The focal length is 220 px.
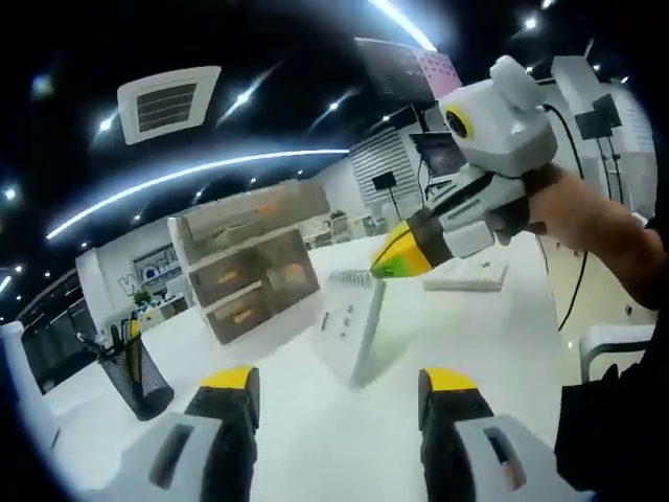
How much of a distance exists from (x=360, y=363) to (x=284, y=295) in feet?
0.853

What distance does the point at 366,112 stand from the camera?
3570 millimetres

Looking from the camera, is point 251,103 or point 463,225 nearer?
point 463,225

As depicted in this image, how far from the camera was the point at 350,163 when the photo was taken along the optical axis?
5.343 meters

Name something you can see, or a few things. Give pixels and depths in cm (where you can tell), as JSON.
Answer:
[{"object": "spiral notebook", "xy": [350, 319], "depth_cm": 19.2}, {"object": "black mesh pen cup", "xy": [136, 374]}]

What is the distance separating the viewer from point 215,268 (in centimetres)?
31.2

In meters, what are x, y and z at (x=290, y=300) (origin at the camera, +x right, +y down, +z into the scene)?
(-0.091, 0.066, 0.402)

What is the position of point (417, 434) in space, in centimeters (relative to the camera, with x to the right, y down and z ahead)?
(4.8, 10.2, 9.8)

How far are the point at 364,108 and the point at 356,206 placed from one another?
267.7 cm

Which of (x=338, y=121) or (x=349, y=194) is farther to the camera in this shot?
(x=349, y=194)

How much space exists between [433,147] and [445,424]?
0.987m

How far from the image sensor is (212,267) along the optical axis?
0.309 meters

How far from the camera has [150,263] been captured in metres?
3.627

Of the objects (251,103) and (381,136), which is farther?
(381,136)

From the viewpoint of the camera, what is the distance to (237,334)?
1.070 feet

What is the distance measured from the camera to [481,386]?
0.364 ft

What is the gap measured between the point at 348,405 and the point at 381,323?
0.120 metres

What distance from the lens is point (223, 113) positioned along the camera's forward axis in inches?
83.66
